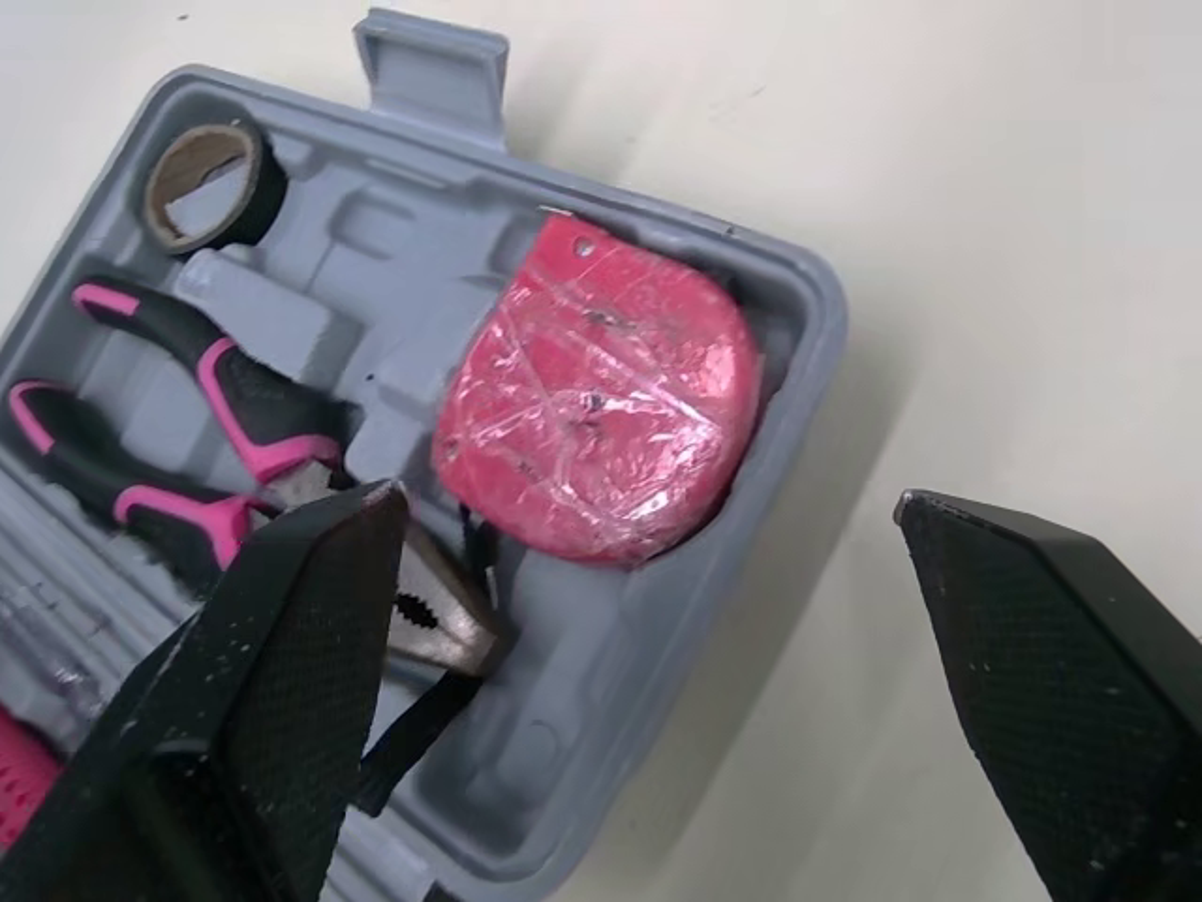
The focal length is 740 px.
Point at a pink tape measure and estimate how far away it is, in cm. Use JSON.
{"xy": [601, 386], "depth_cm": 12.7}
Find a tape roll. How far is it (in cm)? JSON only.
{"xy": [207, 179], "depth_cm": 19.8}
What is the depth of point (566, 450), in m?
0.13
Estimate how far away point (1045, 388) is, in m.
0.12
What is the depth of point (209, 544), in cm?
15.0
